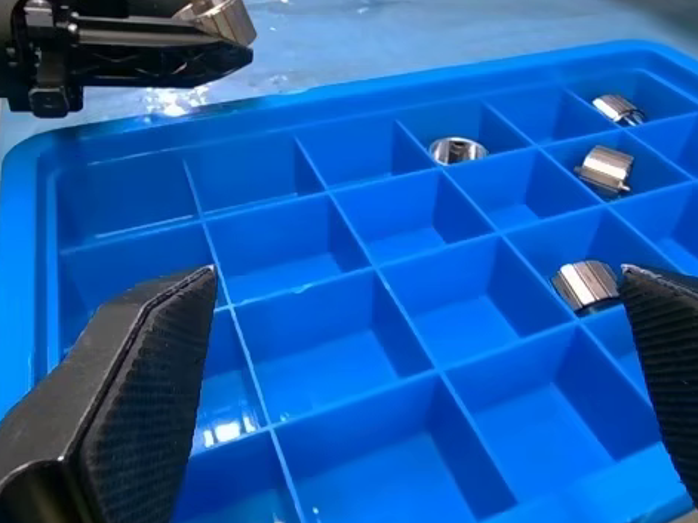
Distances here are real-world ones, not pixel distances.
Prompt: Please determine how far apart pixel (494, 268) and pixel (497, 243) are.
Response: roughly 1.1 centimeters

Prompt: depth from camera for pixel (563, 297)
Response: roughly 22.5 centimeters

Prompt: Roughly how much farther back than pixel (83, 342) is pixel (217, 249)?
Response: roughly 17.0 centimeters

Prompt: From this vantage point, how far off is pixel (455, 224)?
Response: roughly 26.4 centimeters

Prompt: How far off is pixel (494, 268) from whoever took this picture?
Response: roughly 24.1 centimeters

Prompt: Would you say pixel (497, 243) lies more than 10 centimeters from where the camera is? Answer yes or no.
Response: yes

